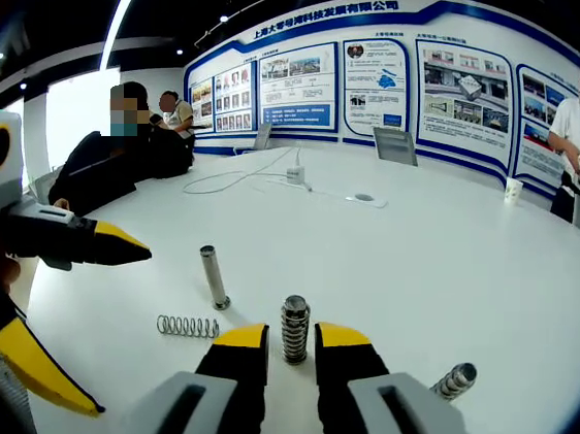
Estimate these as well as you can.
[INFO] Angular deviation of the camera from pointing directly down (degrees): 65
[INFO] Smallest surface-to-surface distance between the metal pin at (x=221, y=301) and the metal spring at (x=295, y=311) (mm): 70
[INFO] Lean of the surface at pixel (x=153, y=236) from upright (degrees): 90
